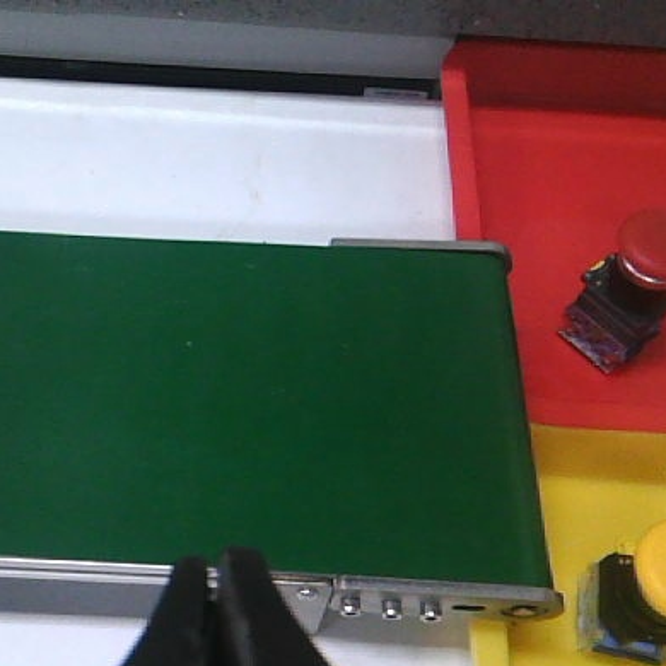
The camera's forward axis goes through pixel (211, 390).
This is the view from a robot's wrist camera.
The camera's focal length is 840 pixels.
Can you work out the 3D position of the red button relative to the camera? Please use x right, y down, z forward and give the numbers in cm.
(19.2, -6.1, 35.9)
